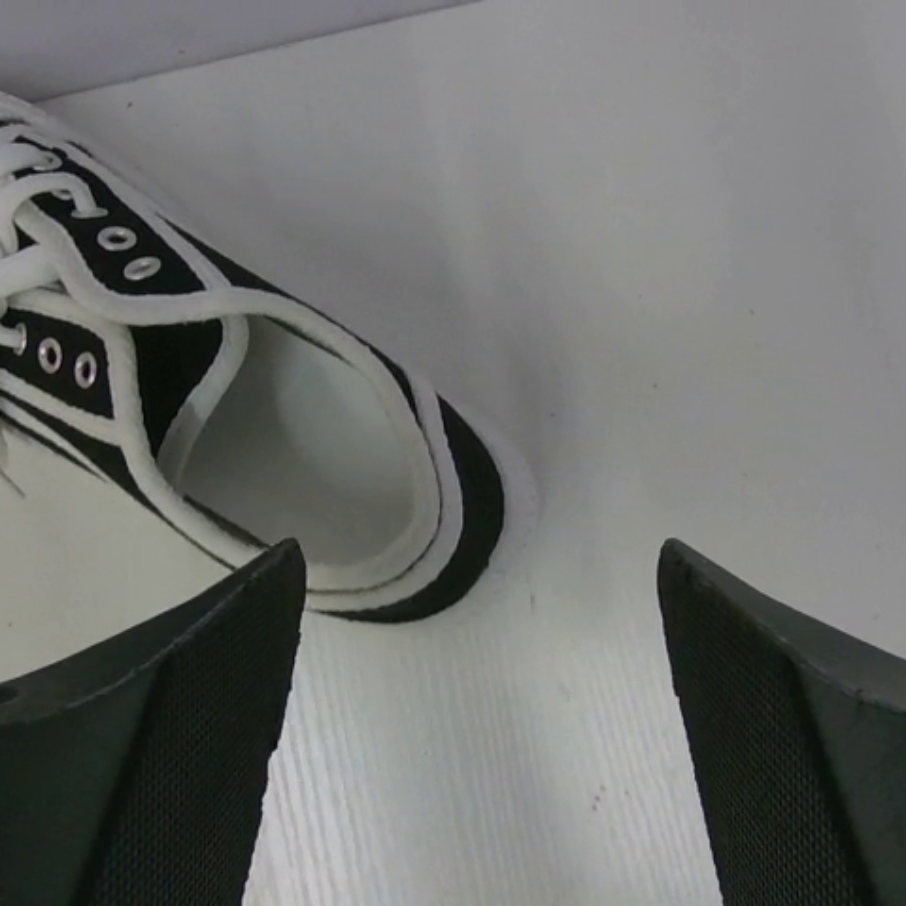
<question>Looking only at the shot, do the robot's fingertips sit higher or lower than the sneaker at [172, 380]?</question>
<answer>Lower.</answer>
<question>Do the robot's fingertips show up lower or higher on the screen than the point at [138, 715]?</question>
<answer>Higher.</answer>
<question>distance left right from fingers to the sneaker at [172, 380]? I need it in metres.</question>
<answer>Left: 0.074 meters.</answer>
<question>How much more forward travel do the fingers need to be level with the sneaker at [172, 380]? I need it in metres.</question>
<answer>0.050 meters.</answer>
